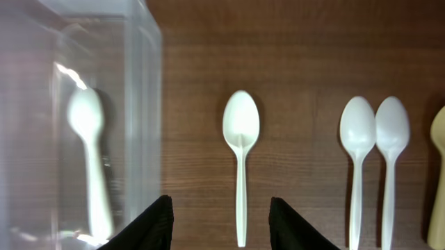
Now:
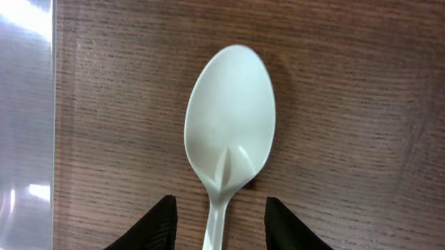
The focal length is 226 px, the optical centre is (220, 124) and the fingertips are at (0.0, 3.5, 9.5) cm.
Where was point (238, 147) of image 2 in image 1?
[245, 133]
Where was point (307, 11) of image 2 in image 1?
[262, 74]
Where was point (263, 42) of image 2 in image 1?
[248, 88]
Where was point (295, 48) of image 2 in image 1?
[261, 89]
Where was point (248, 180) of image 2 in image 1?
[252, 146]
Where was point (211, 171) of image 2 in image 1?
[237, 144]
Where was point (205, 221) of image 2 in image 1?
[236, 170]
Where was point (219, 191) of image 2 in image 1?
[241, 151]
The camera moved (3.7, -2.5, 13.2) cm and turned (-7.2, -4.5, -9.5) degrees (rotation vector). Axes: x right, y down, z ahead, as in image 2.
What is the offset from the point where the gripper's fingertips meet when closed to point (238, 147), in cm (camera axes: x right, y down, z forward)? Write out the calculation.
Same point in image 1: (245, 133)
Lens distortion: small
Without the rotation = (245, 133) rotated by (7.2, 4.5, 9.5) degrees = (264, 110)
Parallax in y = 110 − 147 = -37 px
Pixels from centre = 110 − 124 = -14 px
Depth = (focal length × move down − pixels from centre × move ahead) / parallax = (226 × (-2.5) − (-14) × 13.2) / (-37) = (-565 − (-184.8)) / (-37) = -380.2 / (-37) = 10.3 cm
Right of the camera = (x − centre x) × depth / focal length = (238 − 220) × 10.3 / 226 = 0.8 cm
Down from the camera = (y − centre y) × depth / focal length = (147 − 124) × 10.3 / 226 = 1.0 cm
From the fingertips = (right, down, depth) − fingertips = (0.8, 1.0, 10.3) − (0.0, 3.5, 9.5) = (0.8, -2.5, 0.8) cm
Would the fingertips close on that exact spot? no
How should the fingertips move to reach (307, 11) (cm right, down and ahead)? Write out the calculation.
Same point in image 1: (262, 74)
Lens distortion: small
Without the rotation = (262, 74) rotated by (7.2, 4.5, 9.5) degrees = (293, 52)
Parallax in y = 52 − 11 = 41 px
Pixels from centre = 52 − 124 = -72 px
Depth = (focal length × move down − pixels from centre × move ahead) / parallax = (226 × (-2.5) − (-72) × 13.2) / 41 = (-565 − (-950.4)) / 41 = 385.4 / 41 = 9.4 cm
Right of the camera = (x − centre x) × depth / focal length = (307 − 220) × 9.4 / 226 = 3.6 cm
Down from the camera = (y − centre y) × depth / focal length = (11 − 124) × 9.4 / 226 = -4.7 cm
From the fingertips = (right, down, depth) − fingertips = (3.6, -4.7, 9.4) − (0.0, 3.5, 9.5) = (3.6, -8.2, -0.1) cm
Would the fingertips close on that exact spot? no
